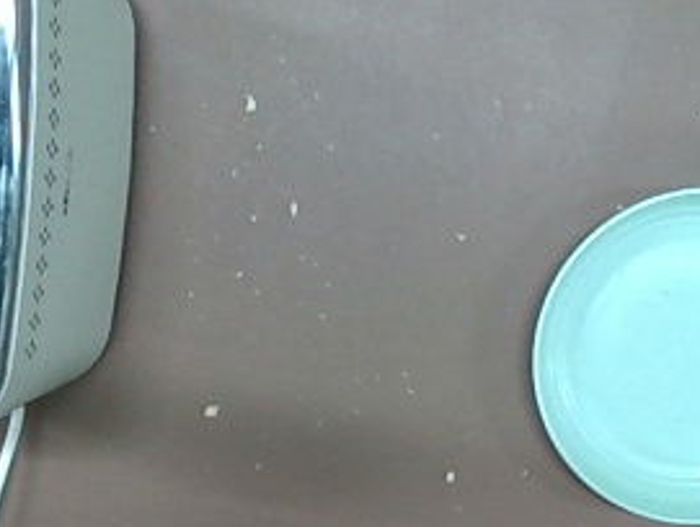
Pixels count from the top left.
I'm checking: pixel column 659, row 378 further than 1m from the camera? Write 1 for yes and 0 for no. 0
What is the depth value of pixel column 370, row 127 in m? 0.592m or so.
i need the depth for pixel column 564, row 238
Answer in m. Around 0.589m.
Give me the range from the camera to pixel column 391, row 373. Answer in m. That's 0.600m.
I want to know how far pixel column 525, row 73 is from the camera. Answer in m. It's roughly 0.585m from the lens.
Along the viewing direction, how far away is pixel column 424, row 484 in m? Approximately 0.603m.
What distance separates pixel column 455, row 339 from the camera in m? It's 0.597m away.
